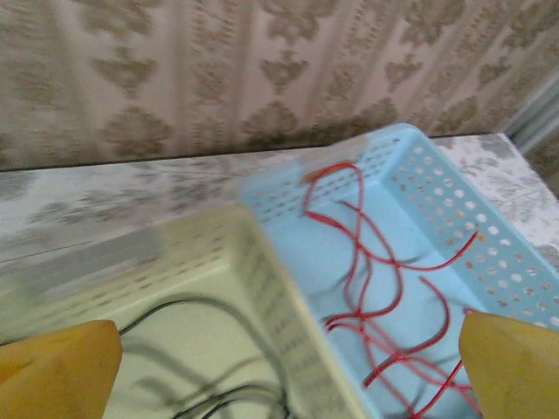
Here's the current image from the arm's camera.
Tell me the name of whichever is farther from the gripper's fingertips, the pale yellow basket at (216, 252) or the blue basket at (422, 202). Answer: blue basket
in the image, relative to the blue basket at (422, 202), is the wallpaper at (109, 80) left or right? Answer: left
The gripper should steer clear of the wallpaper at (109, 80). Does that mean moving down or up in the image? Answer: down
